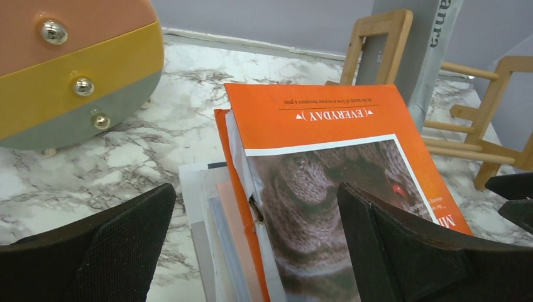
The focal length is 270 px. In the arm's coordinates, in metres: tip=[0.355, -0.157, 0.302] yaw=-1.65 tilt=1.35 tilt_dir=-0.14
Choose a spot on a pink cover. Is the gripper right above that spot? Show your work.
Pink cover: at (224, 187)
Going straight down, the gripper lands at: (249, 197)
Gap right in the picture ≈ -0.011 m
Gap up in the picture ≈ 0.016 m
Picture right, in the arm's axes = (cos(yaw), sin(yaw)) = (cos(-1.65), sin(-1.65)) = (-0.079, -0.997)
Picture up, in the arm's axes = (-sin(yaw), cos(yaw)) = (0.997, -0.079)
Move = gap right · picture right + gap up · picture up = -0.011 · (-0.079, -0.997) + 0.016 · (0.997, -0.079) = (0.017, 0.010) m
New position = tip + move = (0.355, -0.157) + (0.017, 0.010) = (0.372, -0.147) m
Distance to move = √(0.017² + 0.010²) = 0.01972 m
Lined up (within 0.02 m)? 0.01972 < 0.02, so yes
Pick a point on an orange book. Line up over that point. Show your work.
Orange book: at (317, 136)
Going straight down, the gripper lands at: (249, 197)
Gap right in the picture ≈ 0.050 m
Gap up in the picture ≈ 0.051 m
Picture right, in the arm's axes = (cos(yaw), sin(yaw)) = (cos(-1.65), sin(-1.65)) = (-0.079, -0.997)
Picture up, in the arm's axes = (-sin(yaw), cos(yaw)) = (0.997, -0.079)
Move = gap right · picture right + gap up · picture up = 0.050 · (-0.079, -0.997) + 0.051 · (0.997, -0.079) = (0.047, -0.054) m
New position = tip + move = (0.355, -0.157) + (0.047, -0.054) = (0.402, -0.211) m
Distance to move = √(0.047² + (-0.054)²) = 0.072 m
Lined up already (within 0.02 m)? 0.072 ≥ 0.02, so no
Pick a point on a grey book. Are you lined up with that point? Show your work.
Grey book: at (417, 90)
Going straight down, the gripper lands at: (249, 197)
Gap right in the picture ≈ 0.246 m
Gap up in the picture ≈ 0.196 m
Picture right, in the arm's axes = (cos(yaw), sin(yaw)) = (cos(-1.65), sin(-1.65)) = (-0.079, -0.997)
Picture up, in the arm's axes = (-sin(yaw), cos(yaw)) = (0.997, -0.079)
Move = gap right · picture right + gap up · picture up = 0.246 · (-0.079, -0.997) + 0.196 · (0.997, -0.079) = (0.176, -0.261) m
New position = tip + move = (0.355, -0.157) + (0.176, -0.261) = (0.531, -0.418) m
Distance to move = √(0.176² + (-0.261)²) = 0.315 m
Lined up (within 0.02 m)? 0.315 ≥ 0.02, so no
